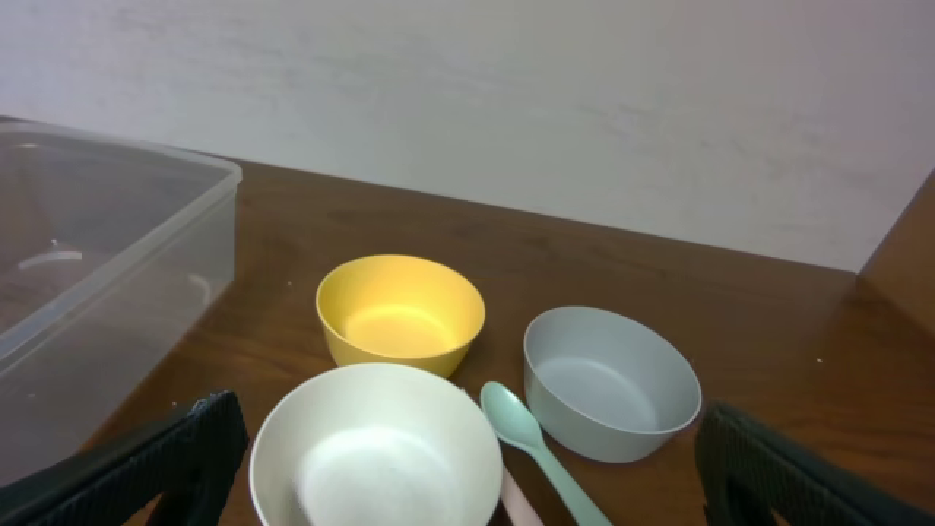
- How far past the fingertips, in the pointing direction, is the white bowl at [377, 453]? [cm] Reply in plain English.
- The white bowl at [377, 453] lies ahead of the gripper tips, along the gripper axis, by 13.4 cm.
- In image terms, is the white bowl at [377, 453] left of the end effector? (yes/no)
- Yes
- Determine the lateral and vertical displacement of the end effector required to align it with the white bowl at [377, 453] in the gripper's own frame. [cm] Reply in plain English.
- The in-plane displacement from the gripper axis to the white bowl at [377, 453] amounts to 5.1 cm left and 14.8 cm down.
